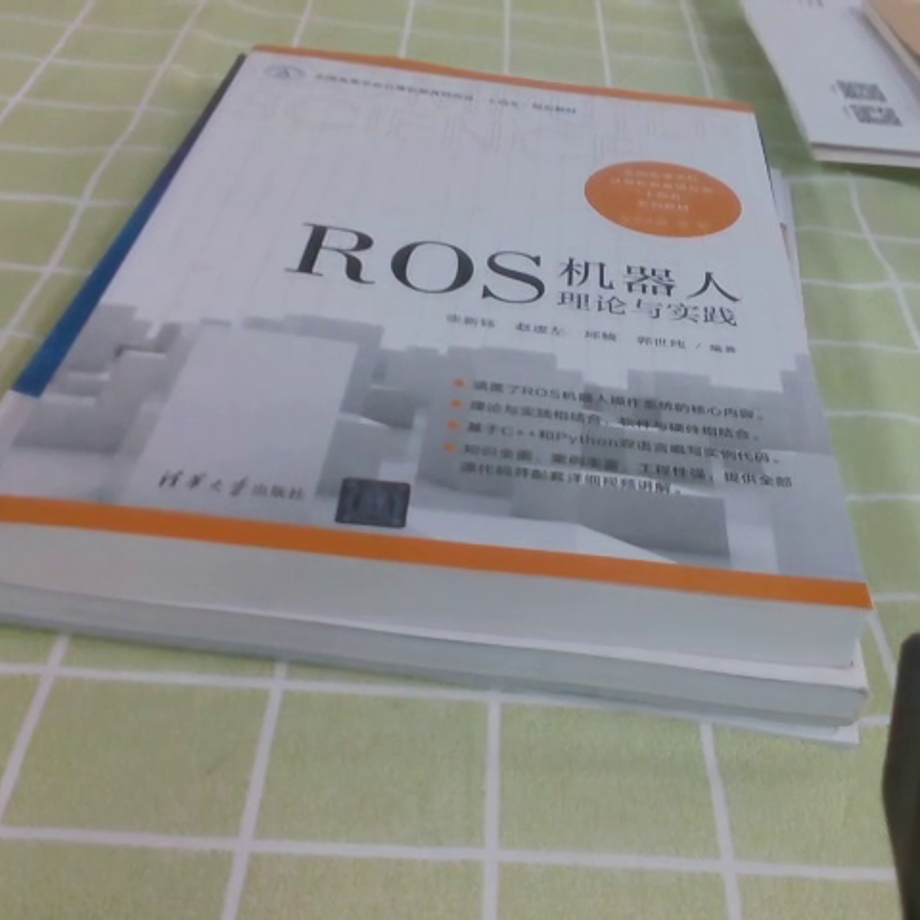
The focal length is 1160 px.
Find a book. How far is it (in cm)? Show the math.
Pixel: (420, 386)
Edge pixels: (59, 320), (826, 428)
Size in pixels = sqrt((826 - 59)^2 + (428 - 320)^2) = 775 px
True size: about 20.4 cm
Depth = focal length * true size / size in pixels = 1160 * 20.4 / 775 = 30.5 cm
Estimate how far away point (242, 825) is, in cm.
23.7
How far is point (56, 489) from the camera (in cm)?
26.0
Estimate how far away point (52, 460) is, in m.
0.268
